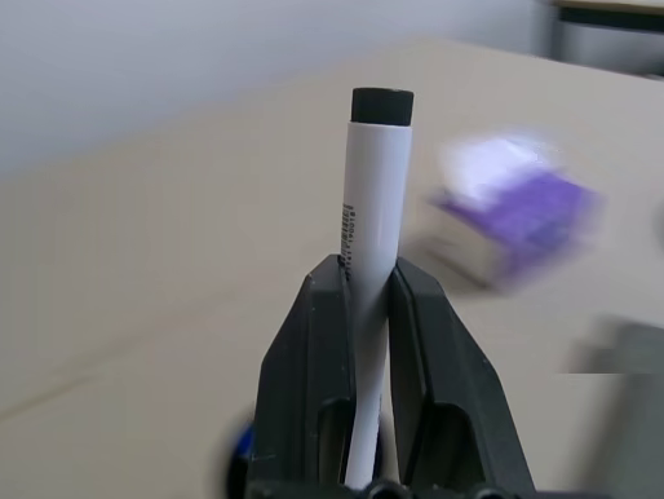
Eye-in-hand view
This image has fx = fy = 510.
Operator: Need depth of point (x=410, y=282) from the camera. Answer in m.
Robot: approx. 0.113 m
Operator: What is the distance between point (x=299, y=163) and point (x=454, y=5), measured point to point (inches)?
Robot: approx. 34.5 in
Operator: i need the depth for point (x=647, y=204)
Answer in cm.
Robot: approx. 53.4 cm
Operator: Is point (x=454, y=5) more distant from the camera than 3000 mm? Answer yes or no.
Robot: no
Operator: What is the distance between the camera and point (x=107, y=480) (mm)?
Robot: approx. 376 mm
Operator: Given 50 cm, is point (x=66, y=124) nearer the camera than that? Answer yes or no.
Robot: no
